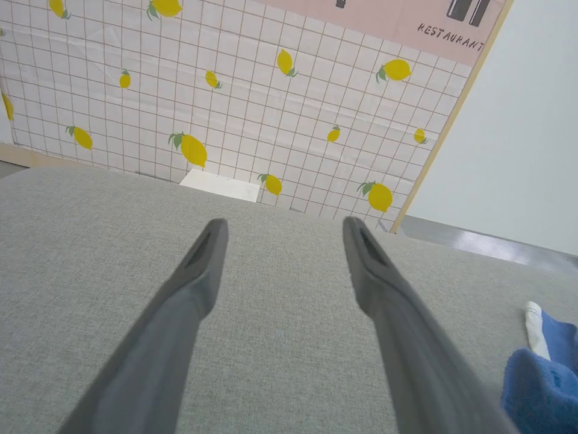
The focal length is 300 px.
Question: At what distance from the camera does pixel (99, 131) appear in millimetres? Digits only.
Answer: 830

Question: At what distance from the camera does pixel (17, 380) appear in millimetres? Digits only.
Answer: 158

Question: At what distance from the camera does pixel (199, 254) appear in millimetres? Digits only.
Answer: 90

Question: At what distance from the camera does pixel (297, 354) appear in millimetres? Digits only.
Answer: 220

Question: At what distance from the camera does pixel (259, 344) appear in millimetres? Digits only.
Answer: 219

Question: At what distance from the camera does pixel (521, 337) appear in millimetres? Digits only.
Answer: 302

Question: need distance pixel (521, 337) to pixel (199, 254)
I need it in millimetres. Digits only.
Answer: 353

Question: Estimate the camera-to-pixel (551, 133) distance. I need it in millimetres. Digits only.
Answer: 987

